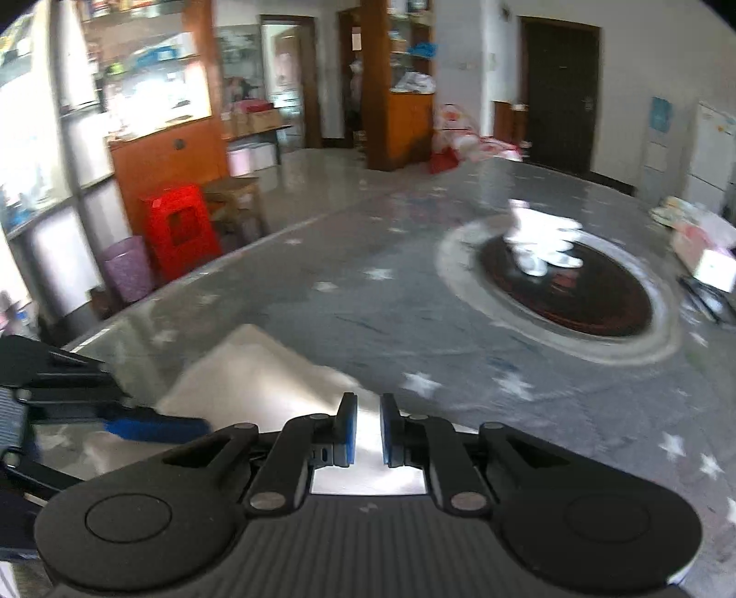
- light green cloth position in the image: Not in the image.
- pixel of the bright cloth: (258, 382)
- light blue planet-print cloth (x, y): Not in frame.
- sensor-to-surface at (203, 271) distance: 31.9 centimetres.
